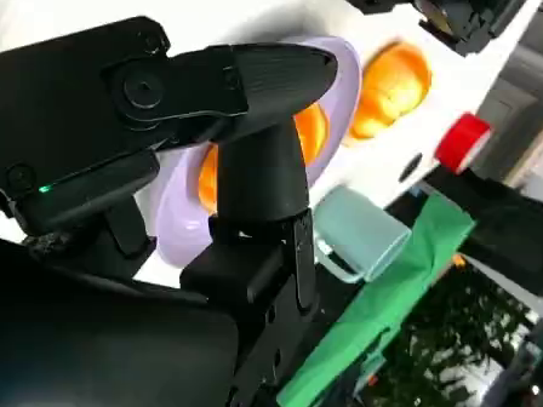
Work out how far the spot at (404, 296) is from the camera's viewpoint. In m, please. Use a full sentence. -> From the lens, the spot at (404, 296) is about 1.111 metres away.
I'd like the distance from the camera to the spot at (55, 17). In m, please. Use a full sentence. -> The camera is separated from the spot at (55, 17) by 0.182 metres.
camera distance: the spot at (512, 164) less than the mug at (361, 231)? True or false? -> False.
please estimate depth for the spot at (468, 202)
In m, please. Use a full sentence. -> The spot at (468, 202) sits 1.466 metres from the camera.
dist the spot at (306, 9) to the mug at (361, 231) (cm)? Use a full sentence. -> The vector from the spot at (306, 9) to the mug at (361, 231) has a length of 29.5 centimetres.
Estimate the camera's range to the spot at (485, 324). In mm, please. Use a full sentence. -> The camera sees the spot at (485, 324) at a depth of 3791 millimetres.
